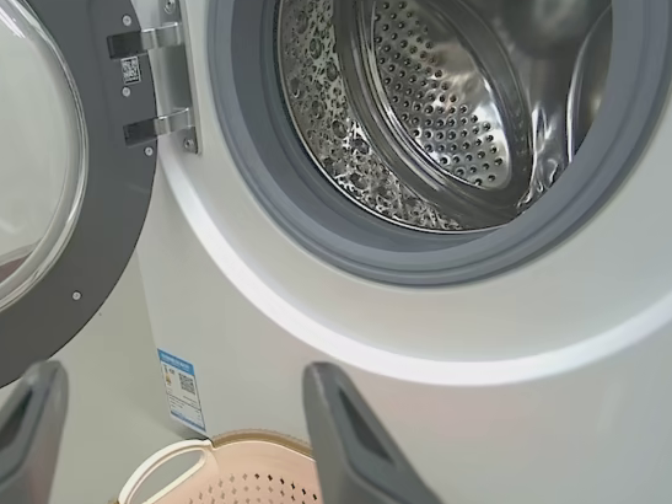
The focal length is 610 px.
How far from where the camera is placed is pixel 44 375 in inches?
3.46

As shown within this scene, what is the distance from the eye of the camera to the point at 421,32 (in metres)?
0.754

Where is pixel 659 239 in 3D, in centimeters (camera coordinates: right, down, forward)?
(17.6, -0.5, 39.8)

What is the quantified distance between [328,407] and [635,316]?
1.200ft

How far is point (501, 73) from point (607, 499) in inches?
17.81

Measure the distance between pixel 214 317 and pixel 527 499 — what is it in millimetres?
310

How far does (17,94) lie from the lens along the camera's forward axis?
1.355ft

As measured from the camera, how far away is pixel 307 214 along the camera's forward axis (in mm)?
529

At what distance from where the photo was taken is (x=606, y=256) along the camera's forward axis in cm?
41.7

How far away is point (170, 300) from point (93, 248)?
15.1 cm

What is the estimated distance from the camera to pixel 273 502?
56.8cm

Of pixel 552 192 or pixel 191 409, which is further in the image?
pixel 191 409

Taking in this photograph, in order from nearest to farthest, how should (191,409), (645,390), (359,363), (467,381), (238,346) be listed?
(645,390) → (467,381) → (359,363) → (238,346) → (191,409)

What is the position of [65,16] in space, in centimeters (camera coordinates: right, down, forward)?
(-19.7, -17.9, 43.5)

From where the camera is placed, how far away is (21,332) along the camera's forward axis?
464 mm

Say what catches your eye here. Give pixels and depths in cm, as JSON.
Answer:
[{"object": "steel drum", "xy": [433, 69], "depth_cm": 76.2}]

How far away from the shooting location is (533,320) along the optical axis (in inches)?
17.90

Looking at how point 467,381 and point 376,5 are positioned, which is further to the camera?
point 376,5
